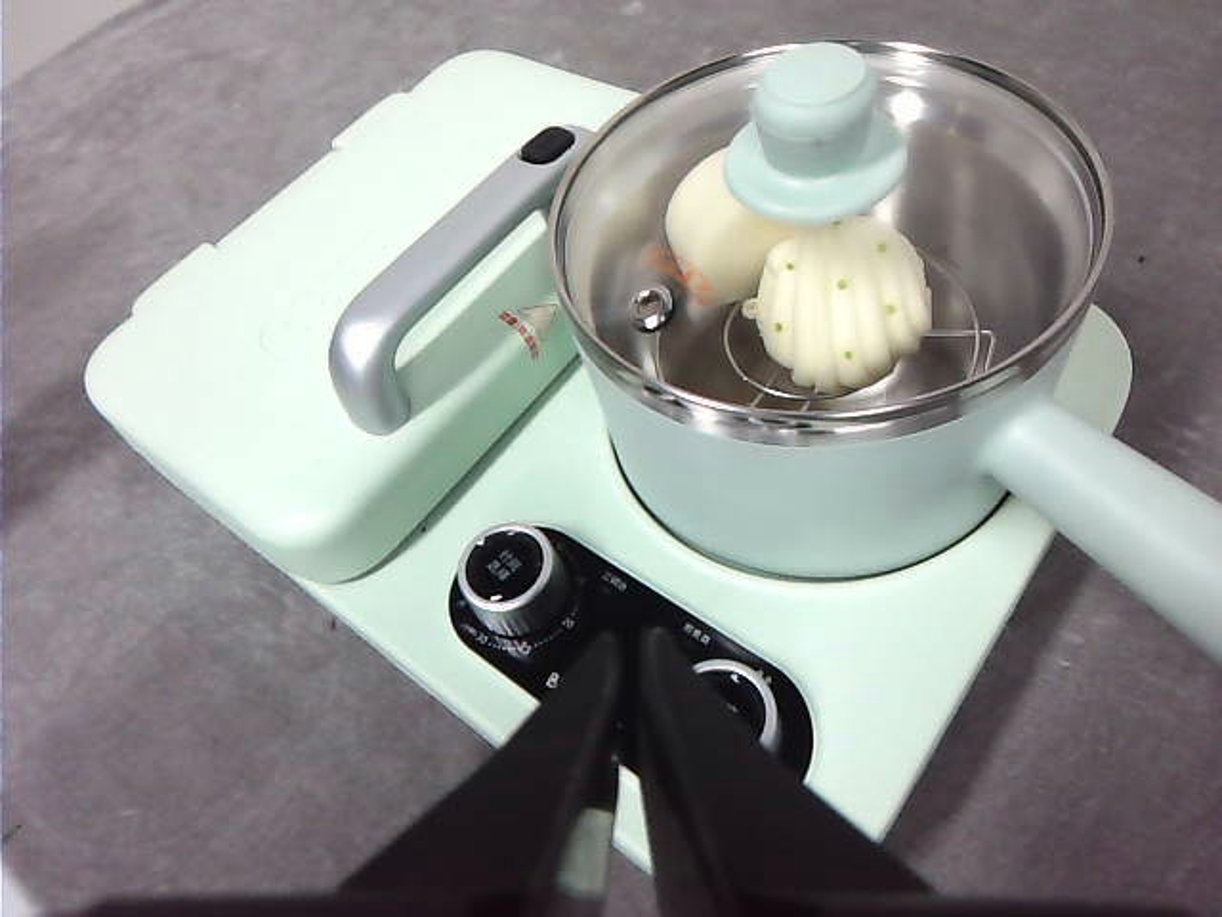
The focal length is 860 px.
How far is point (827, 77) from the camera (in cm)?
21.6
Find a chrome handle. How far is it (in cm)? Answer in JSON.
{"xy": [371, 329], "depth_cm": 28.6}
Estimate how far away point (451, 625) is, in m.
0.296
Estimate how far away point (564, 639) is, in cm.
28.5
